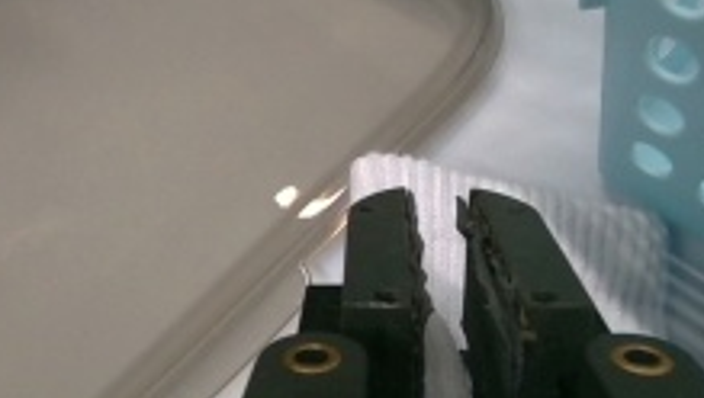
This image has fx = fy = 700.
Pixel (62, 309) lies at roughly 17.4 centimetres from the camera.
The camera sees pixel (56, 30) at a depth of 23.1 centimetres.
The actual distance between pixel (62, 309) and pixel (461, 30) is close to 12.6 centimetres.
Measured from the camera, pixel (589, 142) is 16.7 centimetres away.
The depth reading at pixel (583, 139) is 16.7 centimetres.
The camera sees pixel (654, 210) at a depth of 14.4 centimetres.
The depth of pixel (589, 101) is 17.3 centimetres.
